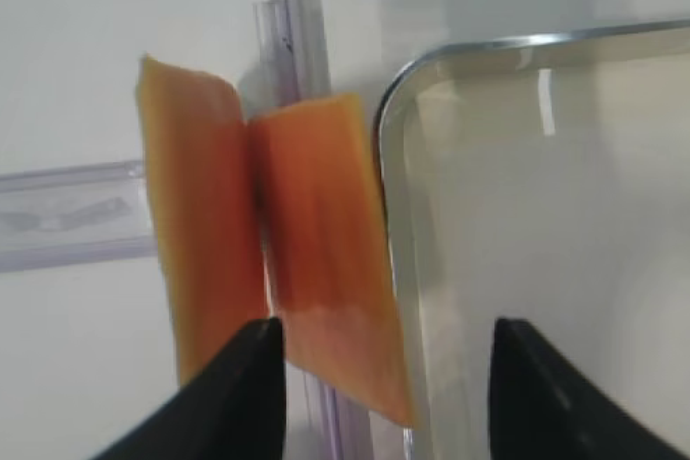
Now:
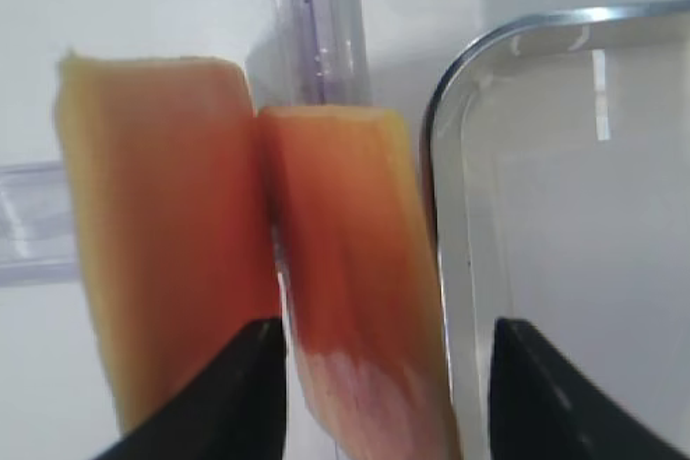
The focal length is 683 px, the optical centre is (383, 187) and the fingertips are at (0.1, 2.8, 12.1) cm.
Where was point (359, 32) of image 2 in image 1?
[325, 62]
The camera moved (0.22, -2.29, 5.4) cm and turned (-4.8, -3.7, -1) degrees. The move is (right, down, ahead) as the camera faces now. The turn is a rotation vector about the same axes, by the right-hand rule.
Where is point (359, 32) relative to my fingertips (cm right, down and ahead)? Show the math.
In image 1: (325, 62)
Lens distortion: small
Corrected for the turn = (325, 62) rotated by (4.8, 3.7, 1) degrees = (371, 2)
Disparity in y = 2 - 32 = -30 px
Pixels from centre = 2 - 187 = -185 px
Depth = (focal length · move down - pixels from centre · move ahead) / disparity = (683 · (-2.29) - (-185) · 5.4) / (-30) = (-1564.07 - (-999)) / (-30) = -565.07 / (-30) = 18.8 cm
Right of the camera = (x - centre x) · depth / focal length = (359 - 383) · 18.8 / 683 = -0.7 cm
Down from the camera = (y - centre y) · depth / focal length = (32 - 187) · 18.8 / 683 = -4.3 cm
Offset = (right, down, depth) - fingertips = (-0.7, -4.3, 18.8) - (0.1, 2.8, 12.1) = (-0.8, -7.1, 6.7) cm
Between the fingers? no
